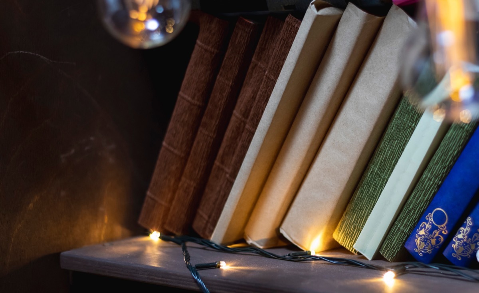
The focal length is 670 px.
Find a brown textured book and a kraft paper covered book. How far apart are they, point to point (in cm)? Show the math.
Brown textured book: at (242, 142), depth ≈ 60.5 cm
Kraft paper covered book: at (350, 140), depth ≈ 56.0 cm
Difference across the image ≈ 9.0 cm
Depth difference = 60.5 - 56.0 = 4.5 cm
Distance = √(difference across the image² + depth difference²) = √(9.0² + 4.5²) = 10.1 cm
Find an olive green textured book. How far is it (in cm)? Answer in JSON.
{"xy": [377, 173], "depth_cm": 55.9}
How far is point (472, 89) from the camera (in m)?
0.407
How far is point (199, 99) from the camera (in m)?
0.639
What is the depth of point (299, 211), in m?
0.589
